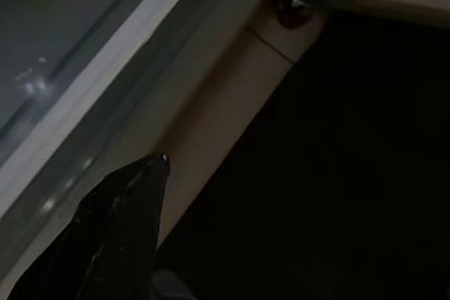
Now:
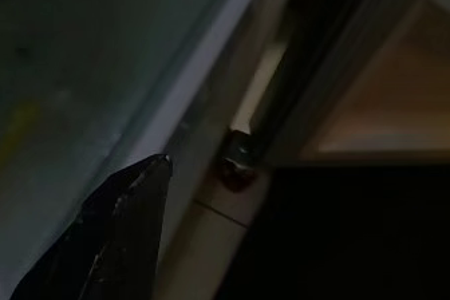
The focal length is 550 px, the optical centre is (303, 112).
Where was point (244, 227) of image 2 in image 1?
[291, 63]
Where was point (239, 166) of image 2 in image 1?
[296, 1]
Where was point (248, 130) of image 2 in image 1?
out of view
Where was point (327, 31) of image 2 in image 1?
out of view
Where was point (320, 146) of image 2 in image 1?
out of view
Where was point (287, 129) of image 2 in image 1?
out of view
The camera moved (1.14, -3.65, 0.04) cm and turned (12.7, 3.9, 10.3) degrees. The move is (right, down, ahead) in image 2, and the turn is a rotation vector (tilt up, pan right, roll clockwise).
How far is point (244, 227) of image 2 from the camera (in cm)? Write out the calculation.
In image 1: (291, 63)
Lens distortion: small
Without the rotation = (291, 63) rotated by (-12.7, -3.9, -10.3) degrees = (256, 191)
Disparity in y = 191 - 227 = -36 px
Pixels from centre = 191 - 112 = 79 px
Depth = (focal length * move down - pixels from centre * move ahead) / disparity = (550 * (-3.65) - 79 * 0.04) / (-36) = (-2007.5 - 3.16) / (-36) = -2010.66 / (-36) = 55.9 cm
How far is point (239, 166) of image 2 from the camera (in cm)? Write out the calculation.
In image 1: (296, 1)
Lens distortion: small
Without the rotation = (296, 1) rotated by (-12.7, -3.9, -10.3) degrees = (250, 130)
Disparity in y = 130 - 166 = -36 px
Pixels from centre = 130 - 112 = 18 px
Depth = (focal length * move down - pixels from centre * move ahead) / disparity = (550 * (-3.65) - 18 * 0.04) / (-36) = (-2007.5 - 0.72) / (-36) = -2008.22 / (-36) = 55.8 cm
